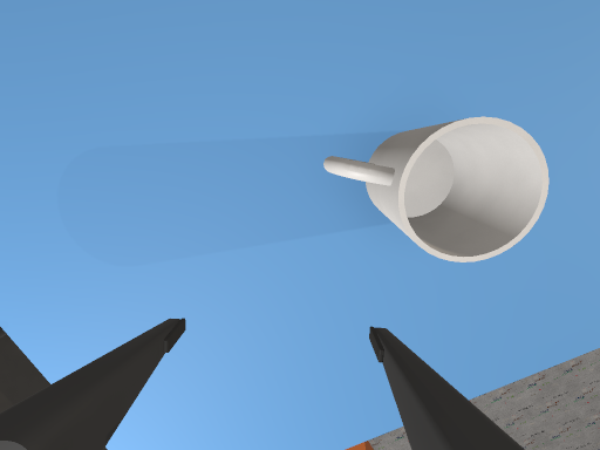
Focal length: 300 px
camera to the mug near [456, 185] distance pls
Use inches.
roughly 9.1 in
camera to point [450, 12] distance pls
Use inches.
roughly 8.4 in
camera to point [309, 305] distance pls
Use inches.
roughly 10.7 in
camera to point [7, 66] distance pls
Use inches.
roughly 9.3 in
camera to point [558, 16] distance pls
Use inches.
roughly 8.3 in
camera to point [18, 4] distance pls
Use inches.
roughly 8.8 in
